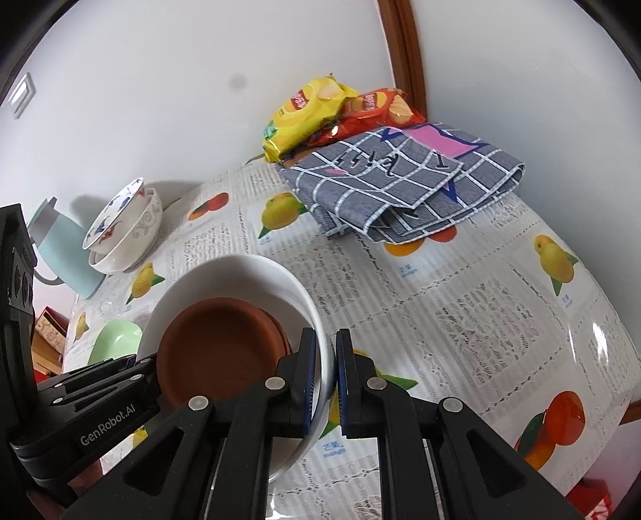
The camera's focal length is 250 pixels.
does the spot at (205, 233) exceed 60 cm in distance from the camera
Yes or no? No.
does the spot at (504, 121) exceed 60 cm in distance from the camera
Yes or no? No.
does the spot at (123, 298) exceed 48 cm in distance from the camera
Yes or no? No.
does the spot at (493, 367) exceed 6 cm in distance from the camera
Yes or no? Yes.
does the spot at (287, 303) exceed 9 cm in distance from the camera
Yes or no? Yes.
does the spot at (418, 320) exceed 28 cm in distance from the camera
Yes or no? No.
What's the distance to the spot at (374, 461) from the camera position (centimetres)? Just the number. 14.0
